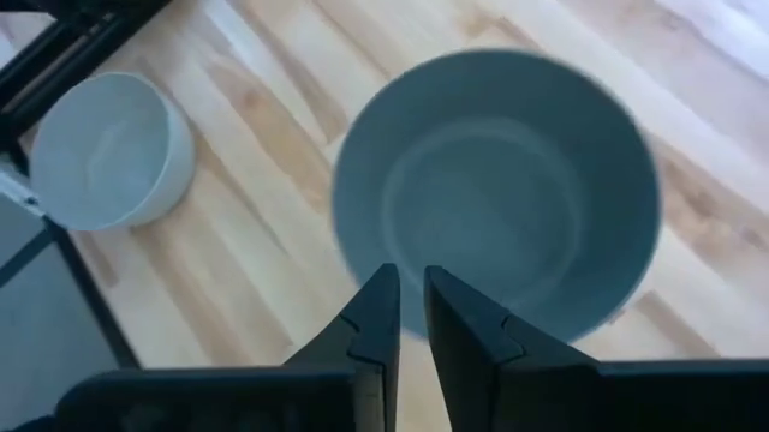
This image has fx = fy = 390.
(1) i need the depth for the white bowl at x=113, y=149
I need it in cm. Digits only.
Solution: 43.1
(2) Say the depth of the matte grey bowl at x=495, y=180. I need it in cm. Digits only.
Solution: 25.2
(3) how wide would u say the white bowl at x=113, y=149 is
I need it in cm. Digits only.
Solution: 16.2
